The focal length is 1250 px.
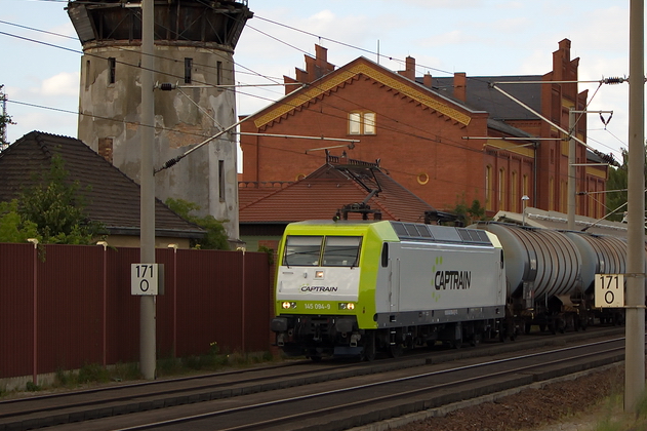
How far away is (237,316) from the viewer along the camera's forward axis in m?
30.1

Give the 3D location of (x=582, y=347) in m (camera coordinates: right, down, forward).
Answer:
(7.32, 3.72, 34.86)

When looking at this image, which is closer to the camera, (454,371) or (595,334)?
(454,371)

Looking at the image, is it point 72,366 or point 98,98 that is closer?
point 72,366

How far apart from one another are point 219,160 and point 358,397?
87.6ft

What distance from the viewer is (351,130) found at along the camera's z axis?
67.1 m

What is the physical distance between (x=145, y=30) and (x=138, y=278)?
5150 mm

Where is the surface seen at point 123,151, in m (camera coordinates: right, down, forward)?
(-7.23, -2.33, 45.71)

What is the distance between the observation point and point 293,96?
225 ft

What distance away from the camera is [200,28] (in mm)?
45261

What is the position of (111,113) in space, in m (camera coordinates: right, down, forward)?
(-7.70, -3.72, 45.80)

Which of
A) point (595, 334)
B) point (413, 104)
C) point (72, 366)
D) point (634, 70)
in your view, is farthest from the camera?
point (413, 104)

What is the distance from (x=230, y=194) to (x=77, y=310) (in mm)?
23199

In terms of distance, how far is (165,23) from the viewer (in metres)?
44.8

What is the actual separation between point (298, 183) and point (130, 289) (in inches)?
1308

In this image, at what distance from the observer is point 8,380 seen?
2208 cm

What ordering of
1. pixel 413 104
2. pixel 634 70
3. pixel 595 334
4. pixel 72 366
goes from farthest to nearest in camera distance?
1. pixel 413 104
2. pixel 595 334
3. pixel 72 366
4. pixel 634 70

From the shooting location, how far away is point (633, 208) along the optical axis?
1937cm

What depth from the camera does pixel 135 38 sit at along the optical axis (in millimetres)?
44856

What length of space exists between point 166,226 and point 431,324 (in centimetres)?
1164

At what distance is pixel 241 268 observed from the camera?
30503 mm

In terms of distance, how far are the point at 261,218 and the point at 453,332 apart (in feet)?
85.2

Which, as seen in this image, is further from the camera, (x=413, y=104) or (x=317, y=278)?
(x=413, y=104)
